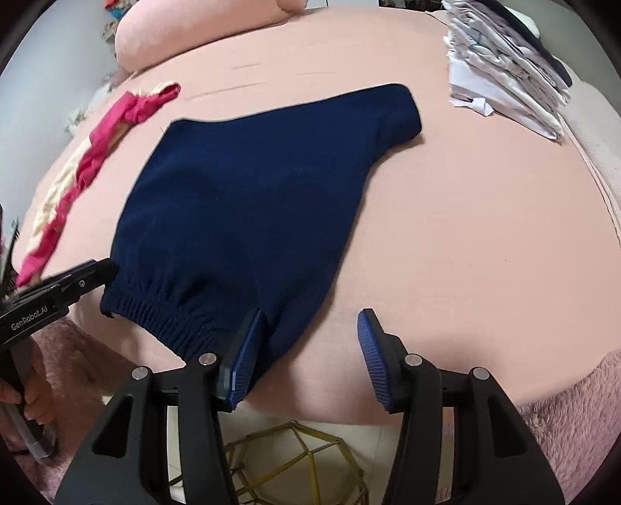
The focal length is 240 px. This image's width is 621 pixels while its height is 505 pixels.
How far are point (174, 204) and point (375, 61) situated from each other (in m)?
0.39

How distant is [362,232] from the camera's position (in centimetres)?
16.5

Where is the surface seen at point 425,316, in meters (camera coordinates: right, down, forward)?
(0.073, 0.040, 0.133)

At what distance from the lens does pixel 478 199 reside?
0.16m

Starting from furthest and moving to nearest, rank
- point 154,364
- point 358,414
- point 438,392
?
point 154,364 > point 358,414 > point 438,392

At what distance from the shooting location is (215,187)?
17.0 cm

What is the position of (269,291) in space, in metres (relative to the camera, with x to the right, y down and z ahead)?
(-0.023, 0.022, 0.137)

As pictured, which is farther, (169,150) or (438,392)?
(169,150)

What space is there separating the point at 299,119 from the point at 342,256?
0.439ft

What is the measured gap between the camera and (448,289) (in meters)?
0.14

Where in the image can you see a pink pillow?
(186,35)

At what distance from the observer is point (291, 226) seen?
15.4 cm

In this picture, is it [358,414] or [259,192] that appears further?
[259,192]

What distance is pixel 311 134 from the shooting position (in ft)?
0.61

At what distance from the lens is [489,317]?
0.403 ft

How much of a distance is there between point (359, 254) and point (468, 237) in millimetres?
86

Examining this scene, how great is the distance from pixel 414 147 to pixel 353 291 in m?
0.15

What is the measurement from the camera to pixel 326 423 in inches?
4.67
